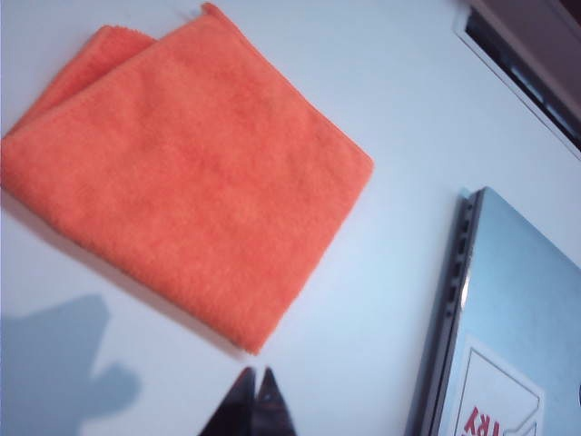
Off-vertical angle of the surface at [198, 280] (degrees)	88
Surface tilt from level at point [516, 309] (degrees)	1
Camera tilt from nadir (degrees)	35
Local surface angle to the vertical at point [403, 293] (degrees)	90
